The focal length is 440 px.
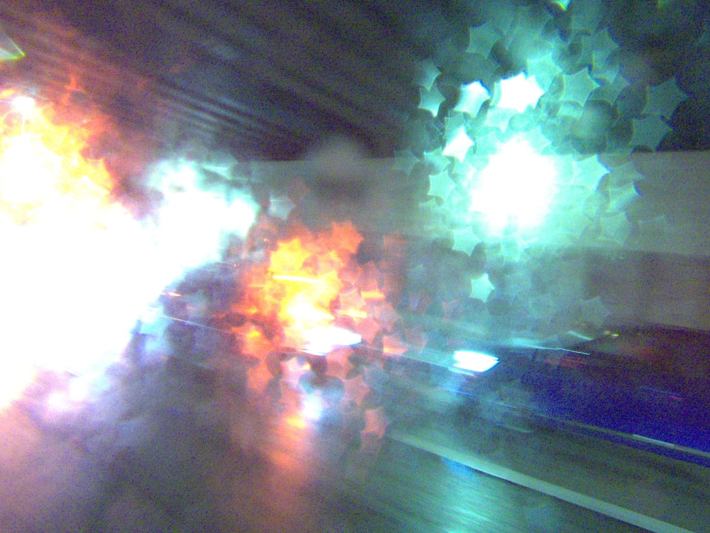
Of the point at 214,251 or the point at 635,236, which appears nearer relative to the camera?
the point at 635,236

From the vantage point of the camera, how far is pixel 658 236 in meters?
8.96

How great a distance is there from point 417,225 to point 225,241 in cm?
799

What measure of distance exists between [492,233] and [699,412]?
721 centimetres

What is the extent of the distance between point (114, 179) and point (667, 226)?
5491 cm

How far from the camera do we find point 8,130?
33.7 meters

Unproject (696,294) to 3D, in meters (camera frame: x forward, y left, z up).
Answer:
(8.55, -6.77, -0.54)

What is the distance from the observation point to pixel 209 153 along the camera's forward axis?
19.5m

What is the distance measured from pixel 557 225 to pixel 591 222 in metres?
0.70

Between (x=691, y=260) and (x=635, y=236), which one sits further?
(x=635, y=236)

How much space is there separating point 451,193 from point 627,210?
13.4 feet

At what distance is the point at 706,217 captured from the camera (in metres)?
8.56

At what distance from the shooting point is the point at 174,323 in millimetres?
8614

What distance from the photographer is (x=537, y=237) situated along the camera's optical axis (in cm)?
1034

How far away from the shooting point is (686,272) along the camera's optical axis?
867 cm

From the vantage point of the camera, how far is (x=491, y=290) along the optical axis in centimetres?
1086

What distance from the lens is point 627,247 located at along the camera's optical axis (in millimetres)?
9274

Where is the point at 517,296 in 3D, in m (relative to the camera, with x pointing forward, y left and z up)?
(10.49, -3.93, -0.71)

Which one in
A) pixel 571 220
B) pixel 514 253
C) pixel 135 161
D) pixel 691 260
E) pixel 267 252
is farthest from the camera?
pixel 135 161

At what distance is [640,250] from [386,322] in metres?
6.28

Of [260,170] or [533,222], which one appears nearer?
[533,222]

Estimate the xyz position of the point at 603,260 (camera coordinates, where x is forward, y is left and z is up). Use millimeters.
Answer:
(9540, -5472, 129)

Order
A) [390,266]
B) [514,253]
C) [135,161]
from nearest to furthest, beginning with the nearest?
[514,253] < [390,266] < [135,161]
